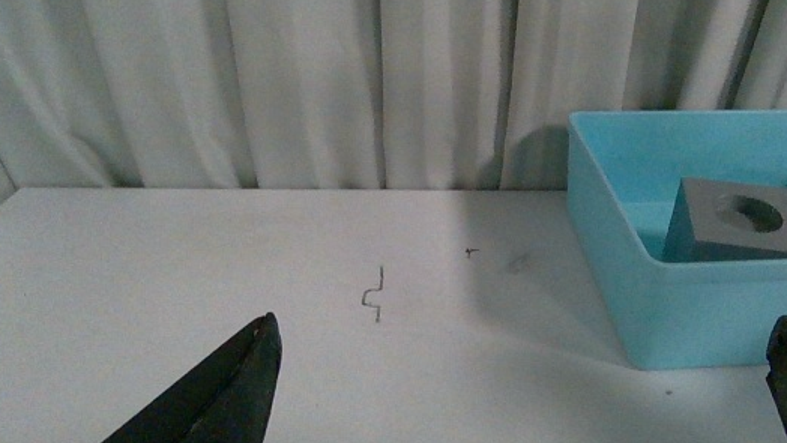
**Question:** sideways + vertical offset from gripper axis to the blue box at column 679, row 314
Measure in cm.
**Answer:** right 13.9cm and down 19.7cm

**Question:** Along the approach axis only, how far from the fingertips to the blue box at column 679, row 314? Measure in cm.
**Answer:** 22.7cm

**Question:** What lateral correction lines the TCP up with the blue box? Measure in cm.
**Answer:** right 13.9cm

